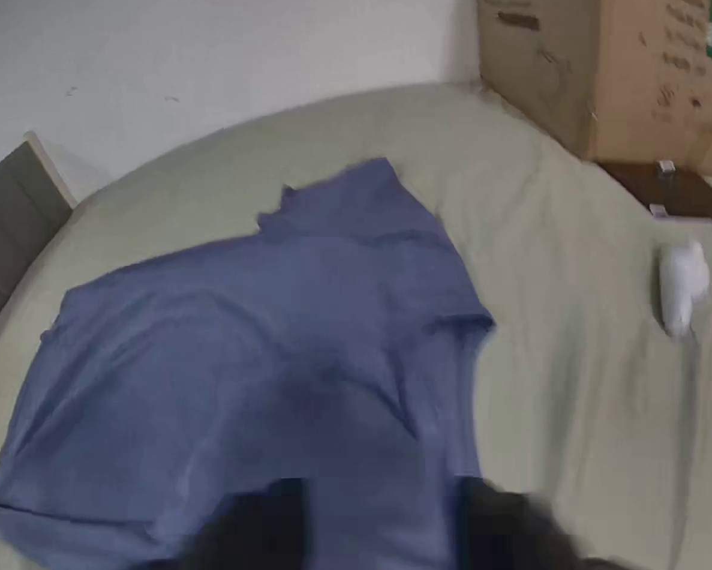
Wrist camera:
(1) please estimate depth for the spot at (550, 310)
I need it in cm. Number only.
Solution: 27.7
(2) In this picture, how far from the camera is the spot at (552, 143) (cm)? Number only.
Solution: 52.0
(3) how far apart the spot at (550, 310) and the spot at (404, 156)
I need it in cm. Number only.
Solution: 36.0
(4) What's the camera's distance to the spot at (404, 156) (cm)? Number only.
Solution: 53.5
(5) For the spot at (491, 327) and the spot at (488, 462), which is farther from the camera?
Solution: spot at (491, 327)
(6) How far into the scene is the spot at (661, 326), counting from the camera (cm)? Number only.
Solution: 24.0
